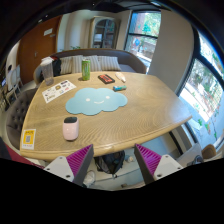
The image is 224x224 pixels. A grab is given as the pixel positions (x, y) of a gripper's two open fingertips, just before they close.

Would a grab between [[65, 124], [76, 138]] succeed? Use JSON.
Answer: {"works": false, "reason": "finger_hits_object"}

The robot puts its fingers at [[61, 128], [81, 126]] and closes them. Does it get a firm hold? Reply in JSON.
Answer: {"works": true}

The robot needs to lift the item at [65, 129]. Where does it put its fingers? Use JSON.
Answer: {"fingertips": [[61, 129], [81, 129]]}

